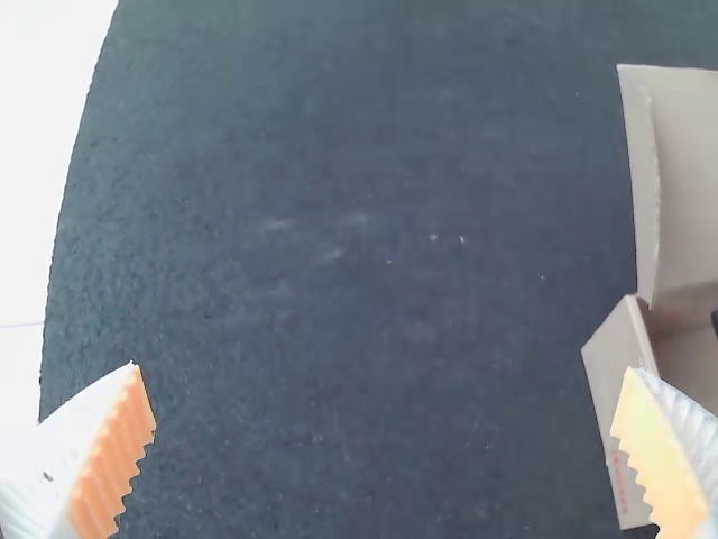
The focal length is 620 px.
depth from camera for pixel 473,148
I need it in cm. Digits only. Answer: 46.6
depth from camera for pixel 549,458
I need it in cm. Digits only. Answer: 36.2
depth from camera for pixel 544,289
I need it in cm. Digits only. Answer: 41.3
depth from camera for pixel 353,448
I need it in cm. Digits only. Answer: 36.3
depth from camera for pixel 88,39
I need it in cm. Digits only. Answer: 53.2
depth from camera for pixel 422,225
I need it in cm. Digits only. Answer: 43.3
